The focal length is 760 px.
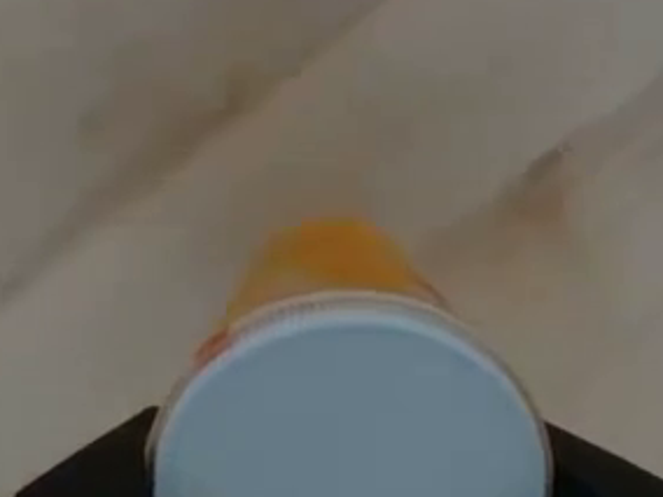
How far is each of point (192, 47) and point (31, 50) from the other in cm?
3.2

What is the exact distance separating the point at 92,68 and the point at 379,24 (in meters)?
0.057

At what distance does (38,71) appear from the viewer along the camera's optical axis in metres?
0.150

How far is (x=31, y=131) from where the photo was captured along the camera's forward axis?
0.153 metres

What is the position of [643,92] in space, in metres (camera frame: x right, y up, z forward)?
(0.062, 0.031, 0.160)

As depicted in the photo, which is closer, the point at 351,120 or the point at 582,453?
the point at 582,453

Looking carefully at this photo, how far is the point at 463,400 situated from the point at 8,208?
0.394ft

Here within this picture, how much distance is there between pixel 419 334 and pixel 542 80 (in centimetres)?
10.2

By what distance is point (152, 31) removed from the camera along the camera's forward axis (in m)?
0.150

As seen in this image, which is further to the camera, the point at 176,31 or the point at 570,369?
the point at 570,369

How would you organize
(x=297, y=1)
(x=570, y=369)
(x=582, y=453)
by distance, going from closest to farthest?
(x=582, y=453)
(x=297, y=1)
(x=570, y=369)

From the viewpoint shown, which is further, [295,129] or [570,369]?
[570,369]

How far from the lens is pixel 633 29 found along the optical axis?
156mm

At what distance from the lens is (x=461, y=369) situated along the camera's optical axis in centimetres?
7.2

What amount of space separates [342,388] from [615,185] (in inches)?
4.46

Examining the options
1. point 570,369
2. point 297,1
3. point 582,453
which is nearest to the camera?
point 582,453

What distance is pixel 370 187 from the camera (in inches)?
6.37

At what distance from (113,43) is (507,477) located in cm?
11.5

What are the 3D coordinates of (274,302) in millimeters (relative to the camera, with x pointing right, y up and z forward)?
(-6, -6, 76)

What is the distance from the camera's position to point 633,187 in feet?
0.543

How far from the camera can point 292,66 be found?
154 mm

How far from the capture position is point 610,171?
164 millimetres

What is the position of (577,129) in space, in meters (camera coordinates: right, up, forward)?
(0.050, 0.024, 0.161)
